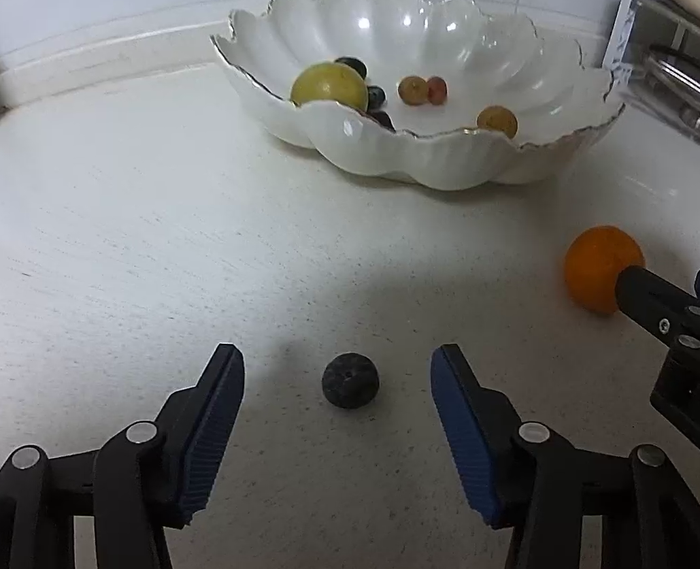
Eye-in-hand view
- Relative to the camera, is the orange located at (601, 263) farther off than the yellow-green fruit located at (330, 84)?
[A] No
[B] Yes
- A
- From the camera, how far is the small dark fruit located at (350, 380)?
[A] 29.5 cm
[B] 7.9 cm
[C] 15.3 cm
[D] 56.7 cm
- C
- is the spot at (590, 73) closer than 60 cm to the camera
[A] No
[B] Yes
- B
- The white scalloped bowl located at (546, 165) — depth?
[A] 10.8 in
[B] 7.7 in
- B
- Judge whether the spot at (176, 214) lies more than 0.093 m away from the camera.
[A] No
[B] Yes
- B
